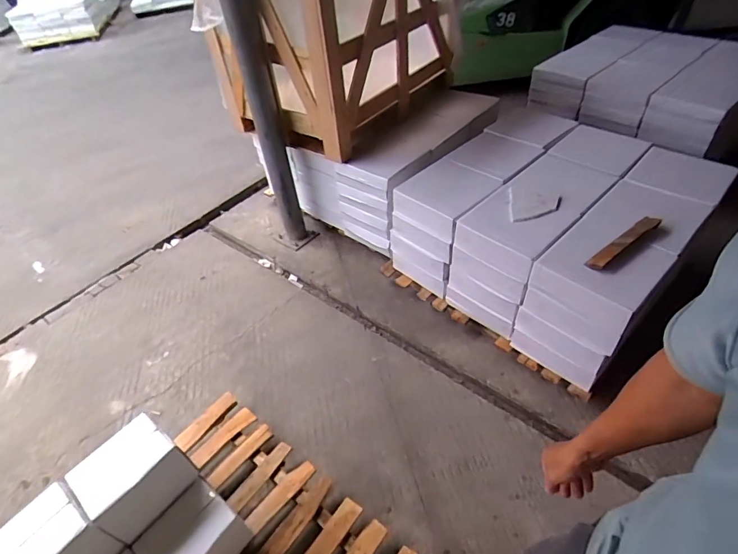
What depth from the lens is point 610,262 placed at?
141.2 cm

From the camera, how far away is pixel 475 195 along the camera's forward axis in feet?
5.866

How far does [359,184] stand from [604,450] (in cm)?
160.8

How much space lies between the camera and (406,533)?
4.368 feet

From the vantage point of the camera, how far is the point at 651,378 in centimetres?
49.5

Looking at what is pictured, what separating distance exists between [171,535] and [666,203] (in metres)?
1.974

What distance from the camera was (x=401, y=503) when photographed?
1.406m

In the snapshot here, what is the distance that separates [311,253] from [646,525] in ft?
6.768

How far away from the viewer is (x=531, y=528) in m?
1.341

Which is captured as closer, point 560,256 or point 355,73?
point 560,256

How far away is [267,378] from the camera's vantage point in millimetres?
1764

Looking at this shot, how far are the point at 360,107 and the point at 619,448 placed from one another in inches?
70.60

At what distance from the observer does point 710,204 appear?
1650mm

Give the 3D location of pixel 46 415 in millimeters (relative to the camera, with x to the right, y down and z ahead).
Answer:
(-1295, 556, 1721)

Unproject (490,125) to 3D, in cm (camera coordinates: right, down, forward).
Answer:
(63.1, -79.0, 223.6)

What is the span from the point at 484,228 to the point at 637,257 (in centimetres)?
50.3

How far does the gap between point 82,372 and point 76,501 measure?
1.016 metres

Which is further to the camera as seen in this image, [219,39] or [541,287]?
[219,39]

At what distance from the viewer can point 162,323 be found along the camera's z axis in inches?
83.05

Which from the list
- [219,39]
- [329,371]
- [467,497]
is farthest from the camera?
[219,39]

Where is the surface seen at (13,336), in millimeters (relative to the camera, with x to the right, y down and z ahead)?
(-1807, 304, 2177)

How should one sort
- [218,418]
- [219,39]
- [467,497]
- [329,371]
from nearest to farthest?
[467,497]
[218,418]
[329,371]
[219,39]

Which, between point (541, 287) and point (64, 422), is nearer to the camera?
point (541, 287)
